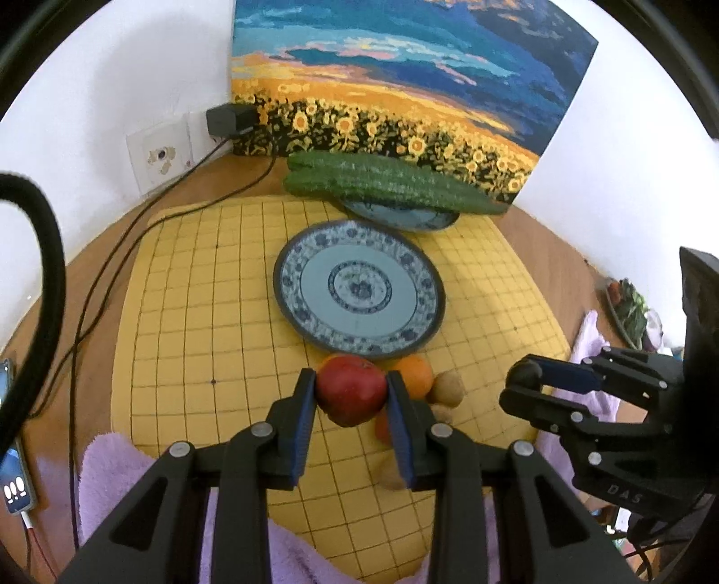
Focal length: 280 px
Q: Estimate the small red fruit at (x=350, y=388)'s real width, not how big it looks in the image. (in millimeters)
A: I'd say 29 mm.
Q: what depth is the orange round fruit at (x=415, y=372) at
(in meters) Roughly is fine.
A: Close to 0.17 m.
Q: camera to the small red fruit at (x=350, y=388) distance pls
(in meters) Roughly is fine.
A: 0.10 m or so.
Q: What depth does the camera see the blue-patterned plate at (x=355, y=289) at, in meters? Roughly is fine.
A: The camera is 0.24 m from the blue-patterned plate at (x=355, y=289).
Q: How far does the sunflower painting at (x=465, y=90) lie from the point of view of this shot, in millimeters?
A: 262 mm.
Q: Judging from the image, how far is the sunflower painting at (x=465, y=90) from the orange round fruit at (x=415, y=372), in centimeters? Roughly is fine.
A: roughly 37 cm
